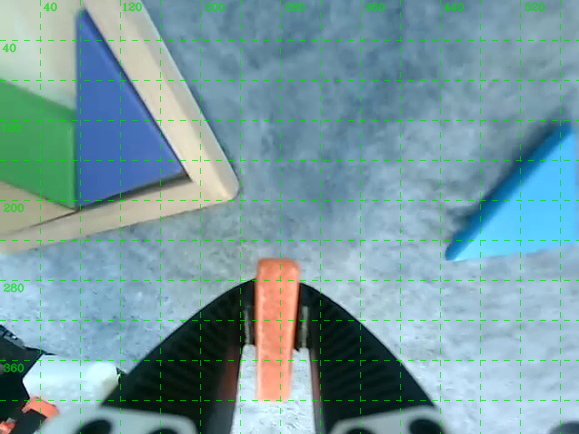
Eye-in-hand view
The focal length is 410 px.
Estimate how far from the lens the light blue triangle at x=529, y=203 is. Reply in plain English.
109 mm, roughly.
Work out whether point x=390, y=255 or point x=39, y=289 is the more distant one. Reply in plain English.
Point x=39, y=289 lies farther out.
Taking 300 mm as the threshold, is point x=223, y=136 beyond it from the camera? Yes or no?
no
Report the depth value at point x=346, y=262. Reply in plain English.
It's 145 mm away.
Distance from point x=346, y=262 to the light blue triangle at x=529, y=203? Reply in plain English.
I get 61 mm.
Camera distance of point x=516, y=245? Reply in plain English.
About 117 mm.
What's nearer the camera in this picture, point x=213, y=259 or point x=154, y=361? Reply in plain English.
It looks like point x=154, y=361 is nearer.
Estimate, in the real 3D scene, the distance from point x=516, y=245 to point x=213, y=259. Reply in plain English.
It's about 105 mm.
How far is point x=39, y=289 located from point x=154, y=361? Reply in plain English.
It's about 144 mm.
